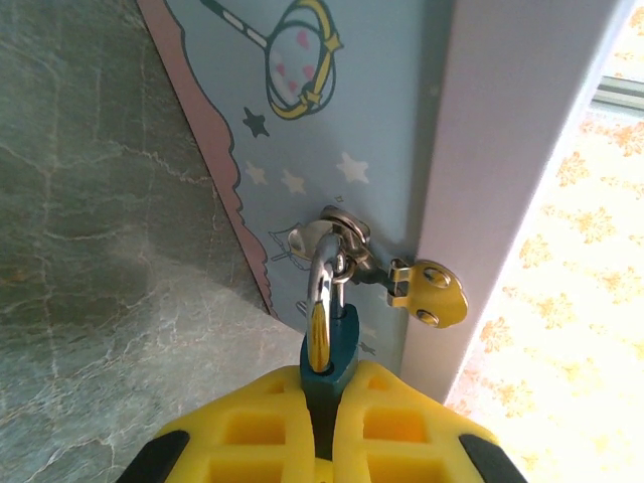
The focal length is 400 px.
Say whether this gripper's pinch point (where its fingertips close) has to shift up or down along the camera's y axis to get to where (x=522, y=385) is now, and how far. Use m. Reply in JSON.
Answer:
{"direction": "down", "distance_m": 0.178}

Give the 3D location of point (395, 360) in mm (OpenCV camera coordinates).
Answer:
(24, 36, 119)

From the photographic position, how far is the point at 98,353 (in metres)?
0.097

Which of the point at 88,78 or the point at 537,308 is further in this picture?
the point at 537,308

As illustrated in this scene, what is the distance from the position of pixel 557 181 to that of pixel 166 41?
26.89 inches

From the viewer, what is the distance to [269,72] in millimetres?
64

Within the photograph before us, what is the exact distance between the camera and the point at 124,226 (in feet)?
0.292

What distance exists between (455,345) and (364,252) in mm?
33

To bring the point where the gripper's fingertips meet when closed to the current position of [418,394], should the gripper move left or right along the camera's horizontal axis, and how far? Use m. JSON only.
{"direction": "right", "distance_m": 0.019}

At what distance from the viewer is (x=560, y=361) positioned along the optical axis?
22.41 inches

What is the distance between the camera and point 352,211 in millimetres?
76

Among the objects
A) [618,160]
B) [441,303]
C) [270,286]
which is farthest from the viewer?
[618,160]

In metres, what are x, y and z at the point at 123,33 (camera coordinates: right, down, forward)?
(-0.036, -0.039, 0.072)

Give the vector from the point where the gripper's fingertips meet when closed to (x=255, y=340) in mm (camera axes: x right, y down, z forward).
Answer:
(-27, 6, 69)

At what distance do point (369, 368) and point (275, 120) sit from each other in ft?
0.182

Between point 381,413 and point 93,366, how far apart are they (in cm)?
7.2

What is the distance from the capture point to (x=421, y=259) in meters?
0.074

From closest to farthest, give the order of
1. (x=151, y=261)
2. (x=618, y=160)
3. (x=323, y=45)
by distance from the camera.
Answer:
1. (x=323, y=45)
2. (x=151, y=261)
3. (x=618, y=160)

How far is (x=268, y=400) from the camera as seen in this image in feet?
0.243

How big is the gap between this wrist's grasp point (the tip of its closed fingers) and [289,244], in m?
0.035

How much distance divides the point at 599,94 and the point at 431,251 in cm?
70.8

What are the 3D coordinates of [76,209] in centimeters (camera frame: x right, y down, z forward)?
(-4.8, -0.7, 7.8)

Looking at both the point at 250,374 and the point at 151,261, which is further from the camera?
the point at 250,374

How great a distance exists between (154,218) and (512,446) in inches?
25.57

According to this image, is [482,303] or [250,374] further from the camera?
[250,374]

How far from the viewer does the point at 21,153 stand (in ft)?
0.217

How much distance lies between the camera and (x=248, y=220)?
10.8 cm
